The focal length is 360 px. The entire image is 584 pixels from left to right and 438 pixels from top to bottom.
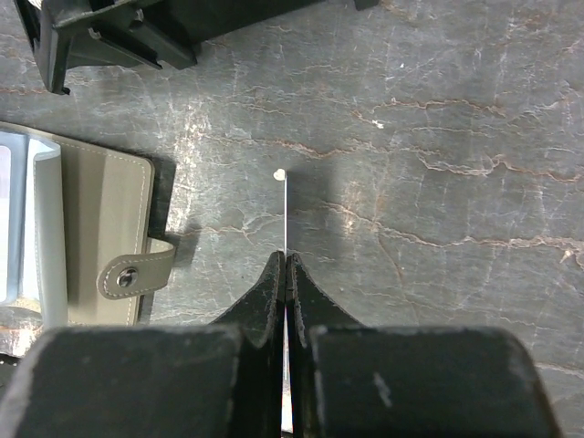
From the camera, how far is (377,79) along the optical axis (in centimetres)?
17.6

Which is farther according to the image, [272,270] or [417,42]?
[417,42]

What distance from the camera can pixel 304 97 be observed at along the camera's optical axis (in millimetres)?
179

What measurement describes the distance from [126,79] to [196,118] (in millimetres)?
41

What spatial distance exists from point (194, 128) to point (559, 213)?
0.641 feet

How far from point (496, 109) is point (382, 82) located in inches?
2.30

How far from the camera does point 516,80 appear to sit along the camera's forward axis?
173 millimetres

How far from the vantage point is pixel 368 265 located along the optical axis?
19.5 centimetres

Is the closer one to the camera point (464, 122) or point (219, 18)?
point (219, 18)

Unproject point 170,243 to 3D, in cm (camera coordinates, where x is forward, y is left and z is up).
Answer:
(19.7, 6.6, -1.3)

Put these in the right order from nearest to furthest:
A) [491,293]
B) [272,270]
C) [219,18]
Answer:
[272,270] → [219,18] → [491,293]

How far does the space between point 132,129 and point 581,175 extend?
0.233 metres

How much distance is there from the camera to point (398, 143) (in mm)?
181

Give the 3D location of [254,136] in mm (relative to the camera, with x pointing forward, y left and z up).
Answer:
(184, 19, 43)

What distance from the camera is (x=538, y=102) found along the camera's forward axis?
17.5 centimetres

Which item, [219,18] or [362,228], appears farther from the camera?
[362,228]

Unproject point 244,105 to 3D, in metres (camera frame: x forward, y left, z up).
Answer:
(0.181, 0.024, 0.058)

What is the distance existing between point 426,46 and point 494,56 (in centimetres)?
3.3

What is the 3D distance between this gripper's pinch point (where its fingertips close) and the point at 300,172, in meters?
0.057

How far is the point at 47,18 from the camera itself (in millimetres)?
105

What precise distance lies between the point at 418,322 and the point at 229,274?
4.31 inches

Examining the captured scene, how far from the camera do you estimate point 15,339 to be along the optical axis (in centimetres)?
21.4

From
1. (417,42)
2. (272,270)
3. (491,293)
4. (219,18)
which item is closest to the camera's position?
(272,270)

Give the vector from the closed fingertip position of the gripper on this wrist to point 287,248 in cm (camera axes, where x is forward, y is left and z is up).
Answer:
(4.5, -0.1, 0.2)

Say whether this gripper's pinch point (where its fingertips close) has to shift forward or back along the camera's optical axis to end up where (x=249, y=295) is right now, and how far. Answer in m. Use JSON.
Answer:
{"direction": "back", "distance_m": 0.048}

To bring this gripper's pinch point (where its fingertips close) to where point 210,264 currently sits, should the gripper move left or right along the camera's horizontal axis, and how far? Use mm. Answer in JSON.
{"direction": "left", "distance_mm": 42}

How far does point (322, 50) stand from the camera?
0.572 ft
